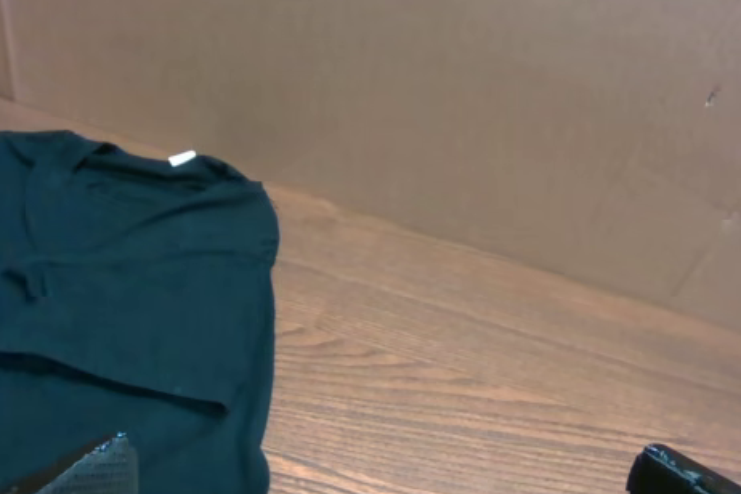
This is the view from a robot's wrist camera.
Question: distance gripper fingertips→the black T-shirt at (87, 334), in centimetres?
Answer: 27.1cm.

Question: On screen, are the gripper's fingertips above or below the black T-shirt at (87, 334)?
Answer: Below.

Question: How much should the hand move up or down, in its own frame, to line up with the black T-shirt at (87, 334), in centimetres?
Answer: Down: 9.0cm.

